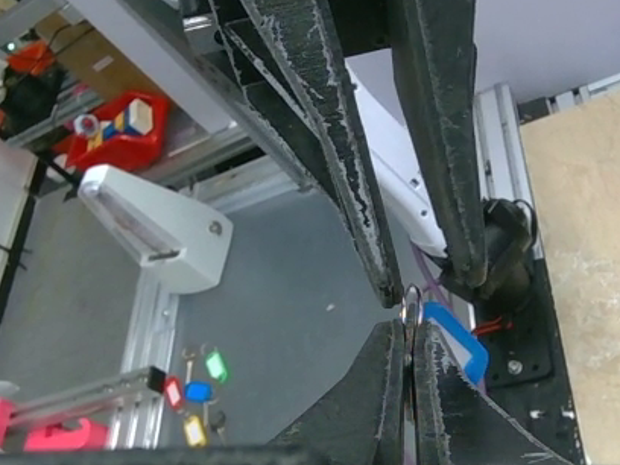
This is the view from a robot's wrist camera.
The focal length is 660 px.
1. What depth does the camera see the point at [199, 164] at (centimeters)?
Roughly 115.8 cm
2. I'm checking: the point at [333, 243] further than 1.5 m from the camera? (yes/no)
No
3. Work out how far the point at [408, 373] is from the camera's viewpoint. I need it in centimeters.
Roughly 11.0 cm
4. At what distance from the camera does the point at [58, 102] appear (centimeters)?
Roughly 153.9 cm
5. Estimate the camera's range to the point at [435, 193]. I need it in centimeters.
Roughly 14.9 cm
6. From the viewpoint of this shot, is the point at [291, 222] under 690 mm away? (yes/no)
No
